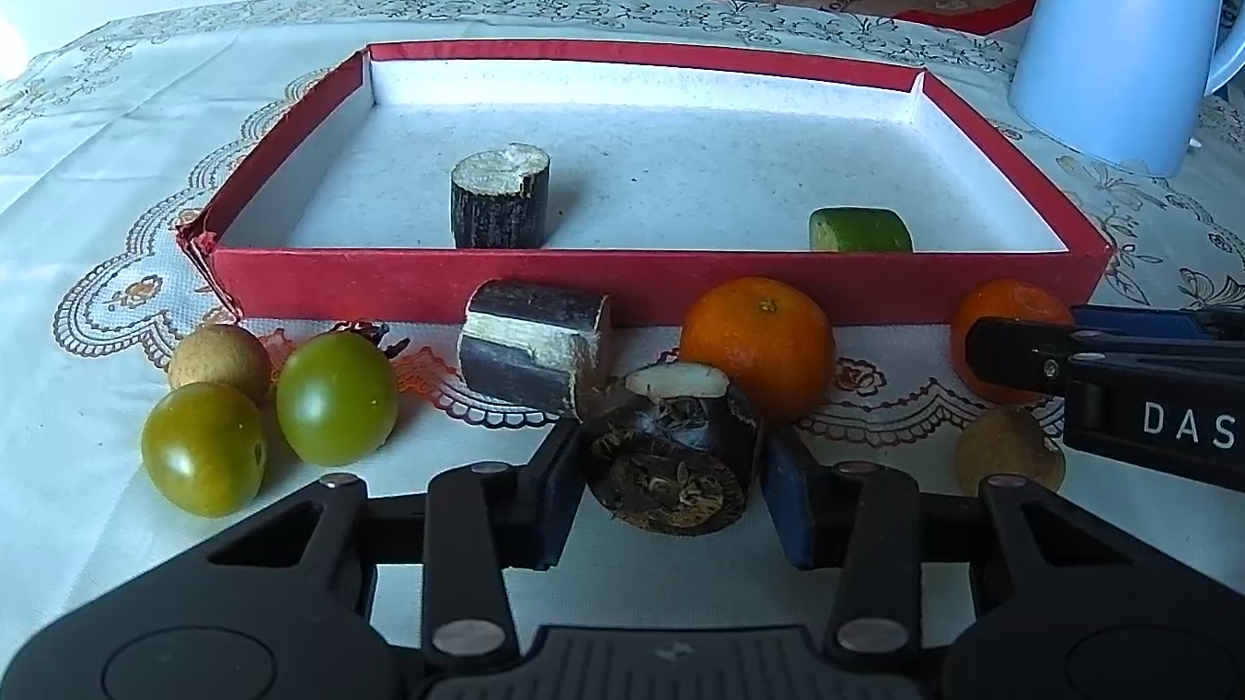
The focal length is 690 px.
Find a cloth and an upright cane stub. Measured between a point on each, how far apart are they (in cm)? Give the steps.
Cloth: at (82, 227), depth ≈ 22.9 cm
Upright cane stub: at (500, 196), depth ≈ 21.8 cm
Difference in the image plane ≈ 21.5 cm
Depth difference = 22.9 - 21.8 = 1.1 cm
Total distance = √(difference in the image plane² + depth difference²) = √(21.5² + 1.1²) = 21.5 cm
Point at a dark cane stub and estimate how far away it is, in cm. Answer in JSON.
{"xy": [676, 457], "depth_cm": 13.1}
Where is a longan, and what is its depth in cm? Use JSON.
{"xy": [217, 359], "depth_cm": 15.5}
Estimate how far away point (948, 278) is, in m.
0.212
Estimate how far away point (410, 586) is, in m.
0.132
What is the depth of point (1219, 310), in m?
0.154
